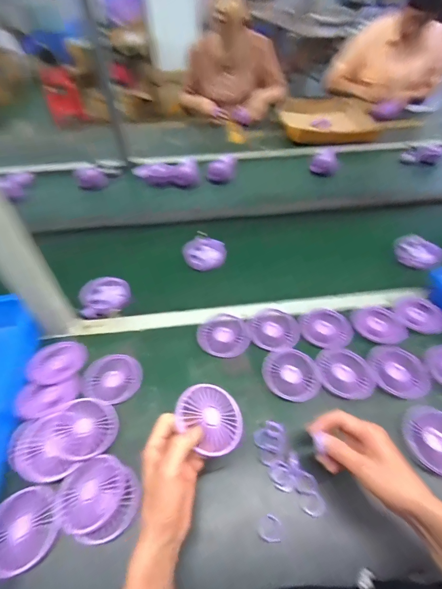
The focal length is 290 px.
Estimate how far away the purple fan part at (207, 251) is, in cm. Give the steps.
Opposite edges: (182, 253), (226, 253)
Physical size ≈ 11.3 cm
Size in pixels = 226 - 182 = 44 px
Depth = focal length * physical size / size in pixels = 290 * 11.3 / 44 = 74.5 cm
